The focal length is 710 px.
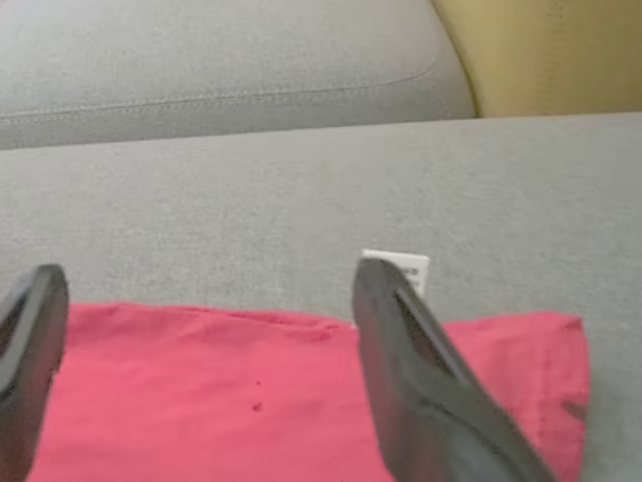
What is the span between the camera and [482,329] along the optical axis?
11.17 inches

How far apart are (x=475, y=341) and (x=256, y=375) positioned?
0.08 meters

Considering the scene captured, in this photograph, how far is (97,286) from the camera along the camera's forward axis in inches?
13.01

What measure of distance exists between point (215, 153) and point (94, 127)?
22.5 centimetres

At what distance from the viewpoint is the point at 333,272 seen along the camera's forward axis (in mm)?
335

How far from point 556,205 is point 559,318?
0.374 feet

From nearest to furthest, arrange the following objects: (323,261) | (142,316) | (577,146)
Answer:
(142,316)
(323,261)
(577,146)

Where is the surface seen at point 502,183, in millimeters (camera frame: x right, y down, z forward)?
(95, -31, 400)

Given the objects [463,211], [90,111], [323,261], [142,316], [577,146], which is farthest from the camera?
[90,111]

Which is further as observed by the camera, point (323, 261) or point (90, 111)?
point (90, 111)

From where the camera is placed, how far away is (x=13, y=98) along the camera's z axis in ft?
2.08

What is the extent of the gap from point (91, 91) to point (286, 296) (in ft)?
1.33

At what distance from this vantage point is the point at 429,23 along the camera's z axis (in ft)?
2.39

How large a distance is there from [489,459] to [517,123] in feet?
1.42

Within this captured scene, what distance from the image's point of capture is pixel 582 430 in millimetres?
252

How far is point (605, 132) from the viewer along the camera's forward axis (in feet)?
1.50

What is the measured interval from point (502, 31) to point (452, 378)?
58.4 centimetres

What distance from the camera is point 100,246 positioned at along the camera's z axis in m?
0.36

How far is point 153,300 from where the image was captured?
1.053ft

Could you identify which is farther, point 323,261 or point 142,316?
point 323,261

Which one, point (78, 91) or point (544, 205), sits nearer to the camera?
point (544, 205)

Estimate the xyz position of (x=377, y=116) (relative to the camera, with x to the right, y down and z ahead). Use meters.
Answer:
(0.047, -0.109, 0.636)

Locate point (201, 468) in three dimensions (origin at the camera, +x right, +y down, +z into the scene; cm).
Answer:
(-4.2, 7.9, 24.6)
